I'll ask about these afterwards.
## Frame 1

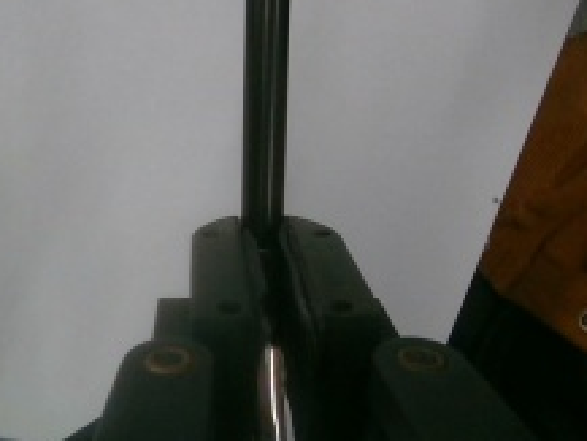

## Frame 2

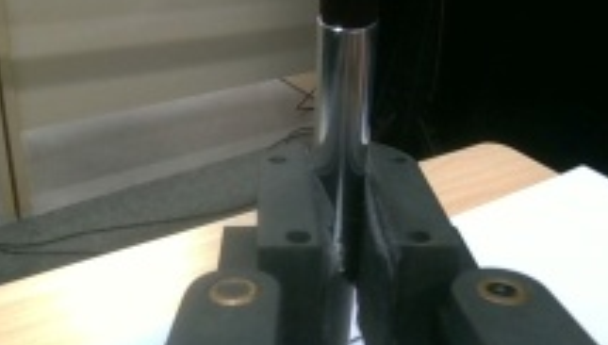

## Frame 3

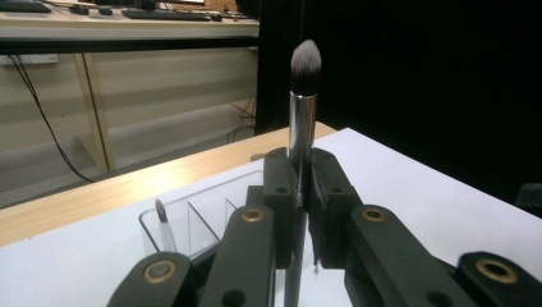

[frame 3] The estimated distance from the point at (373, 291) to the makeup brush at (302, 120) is five centimetres.
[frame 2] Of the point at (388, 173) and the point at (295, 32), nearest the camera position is the point at (388, 173).
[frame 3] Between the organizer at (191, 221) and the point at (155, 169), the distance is twenty-six centimetres.
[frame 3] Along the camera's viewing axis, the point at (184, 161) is fifty centimetres out.
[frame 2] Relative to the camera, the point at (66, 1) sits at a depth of one hundred thirty-two centimetres.
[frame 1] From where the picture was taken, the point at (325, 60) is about twenty-two centimetres away.
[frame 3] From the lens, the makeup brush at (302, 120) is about eight centimetres away.
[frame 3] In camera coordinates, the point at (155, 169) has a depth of forty-seven centimetres.
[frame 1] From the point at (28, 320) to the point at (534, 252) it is twenty-five centimetres.
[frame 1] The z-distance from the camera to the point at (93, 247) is eighteen centimetres.
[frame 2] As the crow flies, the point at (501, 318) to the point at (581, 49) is one hundred twenty-four centimetres.
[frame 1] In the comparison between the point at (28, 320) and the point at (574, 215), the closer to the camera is the point at (28, 320).
